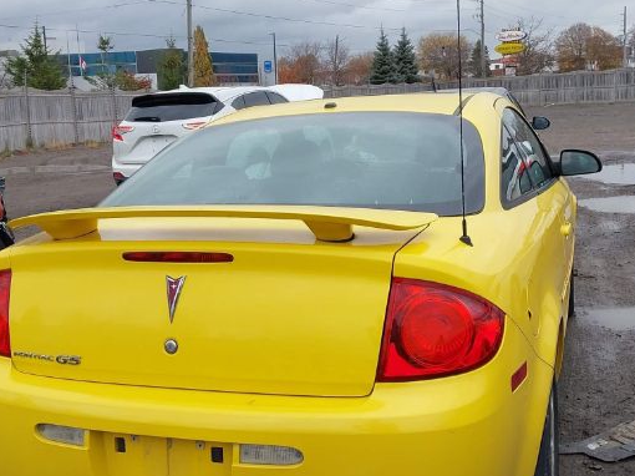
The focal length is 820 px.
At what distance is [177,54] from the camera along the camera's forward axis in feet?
251

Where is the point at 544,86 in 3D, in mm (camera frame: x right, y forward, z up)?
(12957, 47328, 8646)

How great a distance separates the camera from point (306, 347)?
221 cm

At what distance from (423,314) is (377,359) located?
6.9 inches

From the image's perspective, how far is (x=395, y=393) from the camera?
218 centimetres

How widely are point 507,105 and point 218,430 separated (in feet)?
8.44

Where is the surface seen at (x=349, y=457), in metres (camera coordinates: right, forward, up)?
(0.08, 2.12, -0.57)

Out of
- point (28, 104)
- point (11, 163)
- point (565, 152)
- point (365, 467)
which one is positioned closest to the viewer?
point (365, 467)

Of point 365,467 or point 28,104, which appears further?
point 28,104

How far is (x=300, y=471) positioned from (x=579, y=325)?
375 centimetres

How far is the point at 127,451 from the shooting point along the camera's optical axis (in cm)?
231

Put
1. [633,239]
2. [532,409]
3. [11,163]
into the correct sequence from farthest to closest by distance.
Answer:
[11,163]
[633,239]
[532,409]

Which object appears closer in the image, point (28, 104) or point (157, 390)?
point (157, 390)

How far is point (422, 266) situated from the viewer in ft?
7.36

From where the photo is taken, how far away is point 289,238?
234cm

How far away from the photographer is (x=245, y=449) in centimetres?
218

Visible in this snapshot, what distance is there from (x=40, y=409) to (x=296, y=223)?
938 mm

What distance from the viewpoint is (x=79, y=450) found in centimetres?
233

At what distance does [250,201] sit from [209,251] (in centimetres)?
76

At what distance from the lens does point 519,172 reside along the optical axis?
3.55 metres

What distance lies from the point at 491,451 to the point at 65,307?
1308mm

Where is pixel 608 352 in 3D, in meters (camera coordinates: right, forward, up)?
(1.72, 4.93, -0.67)
